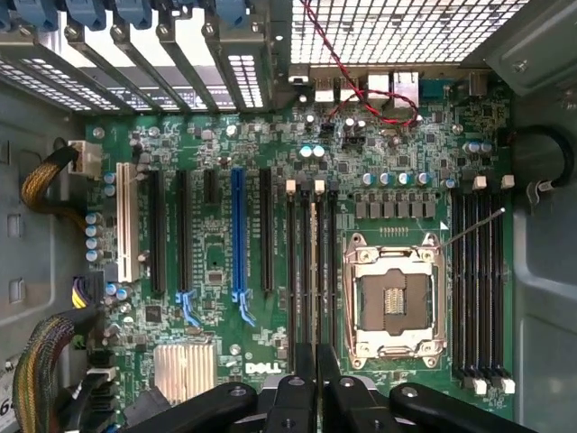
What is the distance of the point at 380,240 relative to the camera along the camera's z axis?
270 mm

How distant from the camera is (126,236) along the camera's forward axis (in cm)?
25.4

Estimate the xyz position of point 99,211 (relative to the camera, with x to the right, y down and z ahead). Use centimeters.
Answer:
(-14.3, -0.7, 26.8)

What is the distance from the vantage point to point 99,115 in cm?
26.6

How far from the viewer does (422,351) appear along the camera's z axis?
0.267m

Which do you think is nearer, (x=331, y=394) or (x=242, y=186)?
(x=331, y=394)

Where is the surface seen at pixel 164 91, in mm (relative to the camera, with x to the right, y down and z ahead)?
(-78, -81, 222)

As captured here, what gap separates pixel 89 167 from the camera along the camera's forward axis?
0.823ft

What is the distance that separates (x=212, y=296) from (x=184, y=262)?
3.4cm

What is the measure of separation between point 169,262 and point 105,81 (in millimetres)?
131

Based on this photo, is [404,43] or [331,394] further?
[404,43]

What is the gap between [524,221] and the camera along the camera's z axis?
10.40 inches

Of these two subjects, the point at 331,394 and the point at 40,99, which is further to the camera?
the point at 40,99

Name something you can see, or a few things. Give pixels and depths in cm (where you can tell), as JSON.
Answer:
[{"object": "socket", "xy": [394, 302], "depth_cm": 26.9}, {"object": "ram", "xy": [313, 271]}]

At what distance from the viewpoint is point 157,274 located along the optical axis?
26.3 cm

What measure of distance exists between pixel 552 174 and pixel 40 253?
0.341 metres

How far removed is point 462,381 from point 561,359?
65mm

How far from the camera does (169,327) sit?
0.887ft
